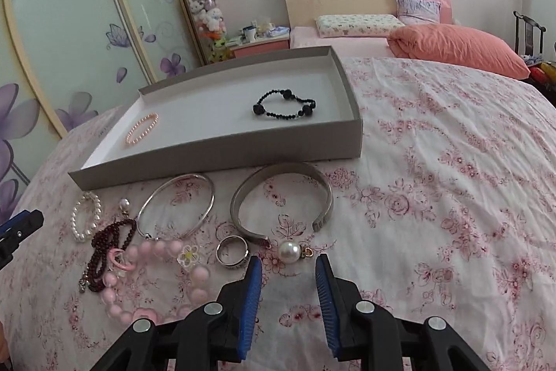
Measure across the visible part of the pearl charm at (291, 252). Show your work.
Physical size: about 1.4 cm
Edge pixels: (277, 252), (301, 252)
Size in the image = 301 - 277 = 24 px
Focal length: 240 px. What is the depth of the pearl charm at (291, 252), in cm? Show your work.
Depth = focal length * physical size / size in the image = 240 * 1.4 / 24 = 14.0 cm
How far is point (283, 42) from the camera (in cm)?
156.7
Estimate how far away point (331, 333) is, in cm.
7.3
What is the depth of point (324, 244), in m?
0.140
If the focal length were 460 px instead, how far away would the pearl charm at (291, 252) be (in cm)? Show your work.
Depth = focal length * physical size / size in the image = 460 * 1.4 / 24 = 26.8 cm
